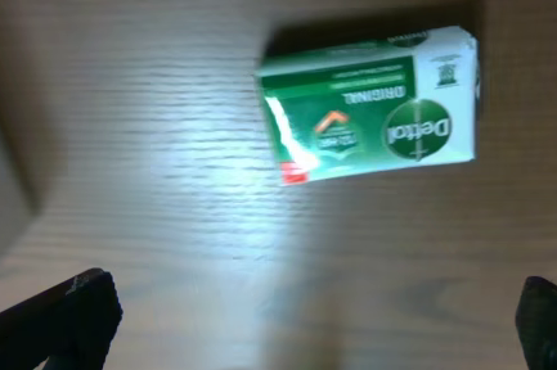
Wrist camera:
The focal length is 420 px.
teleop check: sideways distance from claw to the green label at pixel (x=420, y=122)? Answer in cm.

right 4.5cm

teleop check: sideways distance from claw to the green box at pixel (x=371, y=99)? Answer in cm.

right 2.4cm

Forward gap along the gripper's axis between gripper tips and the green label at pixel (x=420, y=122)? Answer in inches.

3.6in

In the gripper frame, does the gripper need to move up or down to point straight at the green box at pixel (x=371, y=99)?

up

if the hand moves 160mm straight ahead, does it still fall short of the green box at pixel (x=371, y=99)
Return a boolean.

false

